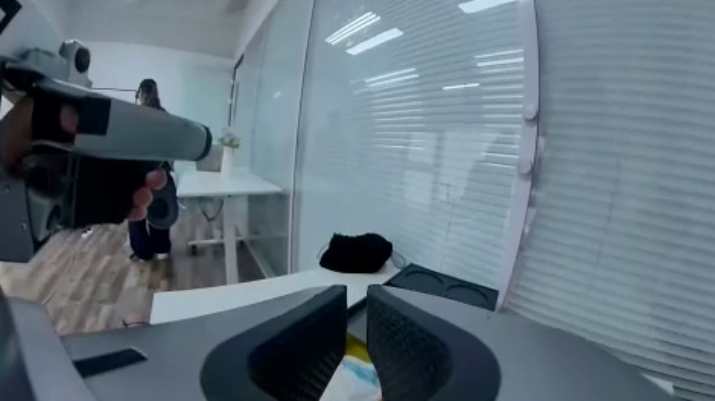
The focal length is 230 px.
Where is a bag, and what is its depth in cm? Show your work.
Location: (352, 252)
Endpoints: (324, 253), (391, 253)
Span in pixels = 391 - 324 = 67 px
Actual span ~ 18.5 cm
Distance from the camera = focal length * actual span / span in pixels = 230 * 18.5 / 67 = 63.5 cm
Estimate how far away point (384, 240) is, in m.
0.612
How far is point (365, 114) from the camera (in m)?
0.798
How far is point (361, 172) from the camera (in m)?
0.808
